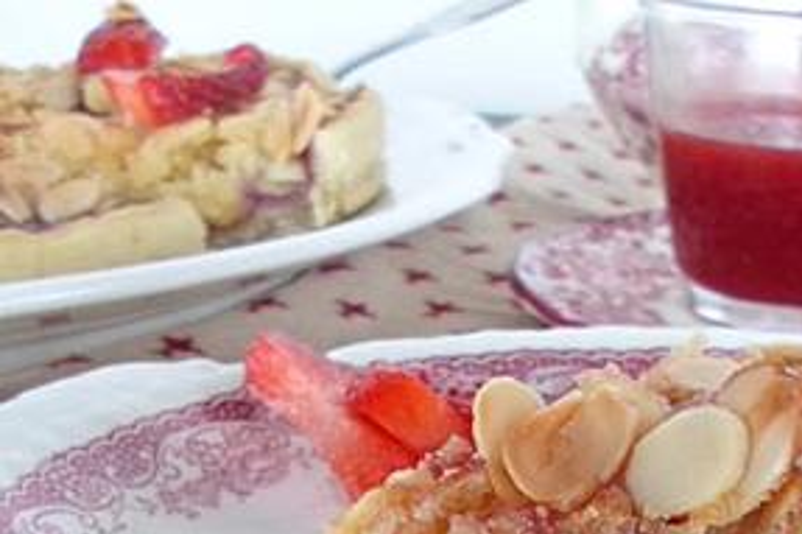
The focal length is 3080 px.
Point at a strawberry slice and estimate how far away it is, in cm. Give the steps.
Pixel: (322, 412)
Opposite edges: (255, 339), (387, 476)
Size in the image = sqrt((387 - 255)^2 + (476 - 339)^2) = 190 px
Physical size ≈ 2.7 cm
Distance from the camera = focal length * physical size / size in the image = 3080 * 2.7 / 190 = 43.8 cm
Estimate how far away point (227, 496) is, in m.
0.433
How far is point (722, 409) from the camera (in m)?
0.389
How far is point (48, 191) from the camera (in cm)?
55.5
